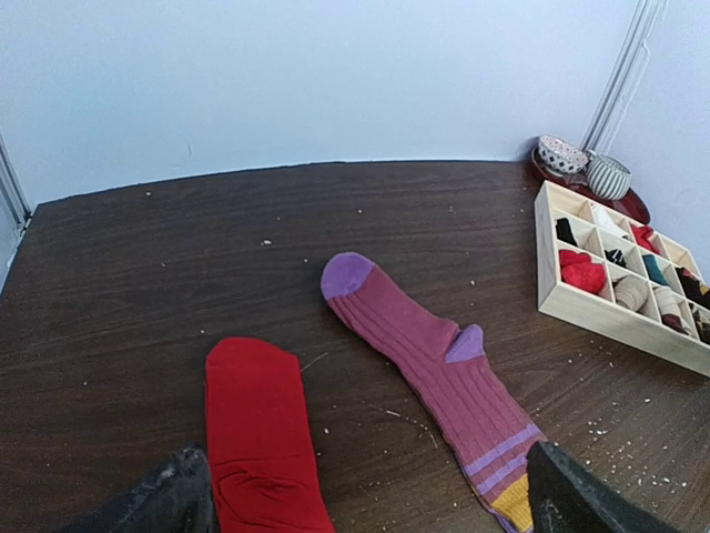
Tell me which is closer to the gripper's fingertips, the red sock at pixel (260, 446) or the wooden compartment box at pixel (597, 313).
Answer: the red sock
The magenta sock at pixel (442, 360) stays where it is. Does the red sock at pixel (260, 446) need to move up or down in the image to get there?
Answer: up
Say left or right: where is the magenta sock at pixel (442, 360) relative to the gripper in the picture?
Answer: right
